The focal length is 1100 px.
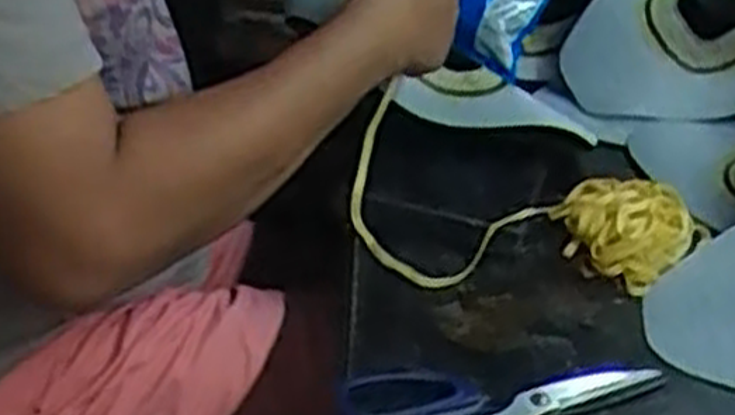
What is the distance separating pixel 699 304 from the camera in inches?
25.29

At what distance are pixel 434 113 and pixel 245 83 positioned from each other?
7.12 inches

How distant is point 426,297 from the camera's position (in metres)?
0.655

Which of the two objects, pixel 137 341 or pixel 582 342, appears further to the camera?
pixel 137 341

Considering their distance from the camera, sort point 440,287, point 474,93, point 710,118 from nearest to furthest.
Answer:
point 440,287 < point 474,93 < point 710,118

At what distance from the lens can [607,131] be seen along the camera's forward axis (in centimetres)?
81.2

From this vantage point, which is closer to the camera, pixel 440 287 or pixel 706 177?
pixel 440 287

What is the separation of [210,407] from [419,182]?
19.6cm

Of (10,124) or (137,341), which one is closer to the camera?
(10,124)

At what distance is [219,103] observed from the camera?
0.588 metres

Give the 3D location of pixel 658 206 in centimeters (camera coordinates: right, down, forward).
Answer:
(18.6, -0.1, 69.3)

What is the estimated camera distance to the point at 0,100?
54.7cm

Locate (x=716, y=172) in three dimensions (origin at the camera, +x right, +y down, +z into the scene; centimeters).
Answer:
(25.6, -2.6, 79.3)

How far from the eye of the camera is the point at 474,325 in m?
0.635

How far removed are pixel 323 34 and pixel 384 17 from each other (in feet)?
0.123

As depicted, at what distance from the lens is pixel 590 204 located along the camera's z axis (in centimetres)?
68.5

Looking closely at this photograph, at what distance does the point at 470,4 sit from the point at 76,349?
403 mm

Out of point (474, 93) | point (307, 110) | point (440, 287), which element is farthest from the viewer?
point (474, 93)

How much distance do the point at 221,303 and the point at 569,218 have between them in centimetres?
23.9

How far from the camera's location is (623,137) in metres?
0.820

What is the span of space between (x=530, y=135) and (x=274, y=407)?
0.826 ft

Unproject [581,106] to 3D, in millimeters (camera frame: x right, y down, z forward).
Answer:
(168, -79, 852)

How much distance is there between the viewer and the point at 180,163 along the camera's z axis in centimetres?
57.5
